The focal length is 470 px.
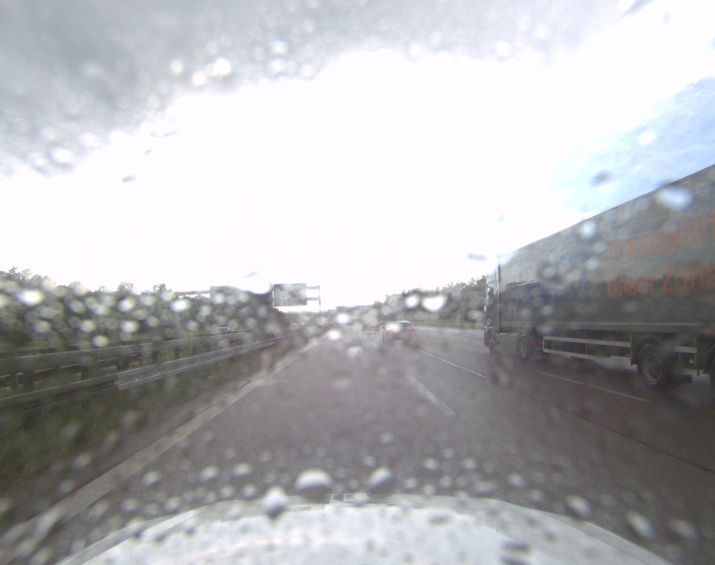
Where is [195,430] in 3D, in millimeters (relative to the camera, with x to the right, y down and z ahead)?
(-2320, 2104, 6474)

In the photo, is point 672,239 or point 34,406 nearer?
point 34,406

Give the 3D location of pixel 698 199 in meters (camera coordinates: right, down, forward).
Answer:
(5.86, -1.36, 8.28)

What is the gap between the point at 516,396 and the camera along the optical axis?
29.1 feet

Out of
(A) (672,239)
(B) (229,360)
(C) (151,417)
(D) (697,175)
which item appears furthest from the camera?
(B) (229,360)

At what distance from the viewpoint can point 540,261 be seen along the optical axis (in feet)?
49.7

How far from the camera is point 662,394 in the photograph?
29.3 ft

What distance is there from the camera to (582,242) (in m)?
12.3

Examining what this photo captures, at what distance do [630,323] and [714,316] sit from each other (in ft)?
8.17

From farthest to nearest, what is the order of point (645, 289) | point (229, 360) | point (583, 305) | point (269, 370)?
point (229, 360), point (269, 370), point (583, 305), point (645, 289)

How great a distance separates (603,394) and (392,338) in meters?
18.9

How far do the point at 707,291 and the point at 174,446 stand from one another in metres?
8.70

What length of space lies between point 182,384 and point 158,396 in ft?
4.96

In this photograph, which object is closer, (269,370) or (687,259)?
(687,259)

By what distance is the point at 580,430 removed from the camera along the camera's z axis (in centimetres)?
621

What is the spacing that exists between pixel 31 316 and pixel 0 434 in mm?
75883

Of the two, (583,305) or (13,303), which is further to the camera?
(13,303)

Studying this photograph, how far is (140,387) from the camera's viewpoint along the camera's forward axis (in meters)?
8.99

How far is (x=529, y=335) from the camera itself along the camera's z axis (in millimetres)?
15648

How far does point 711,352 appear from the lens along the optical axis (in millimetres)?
8044

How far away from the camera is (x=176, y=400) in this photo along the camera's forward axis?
8.72 m

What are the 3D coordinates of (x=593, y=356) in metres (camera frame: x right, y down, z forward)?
(6.05, 1.92, 11.98)

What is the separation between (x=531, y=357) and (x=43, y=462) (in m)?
13.8
